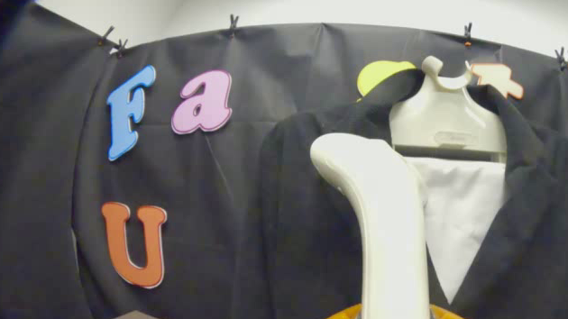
> Let me check the distance from the dark jacket near x=537, y=241 to the surface at x=203, y=40. Report lengths in centimeters. Number only.
110.5
> How far apart are the surface at x=490, y=2 and the surface at x=540, y=56 in real space, point to point? Report lengths in centimeters. Number only.
32.9
> depth from camera for the surface at x=540, y=56
Report lengths in centimeters. Number only.
68.7
> From the viewpoint of this shot, is the dark jacket near x=537, y=241 under 10 centimeters away? True or false?
False
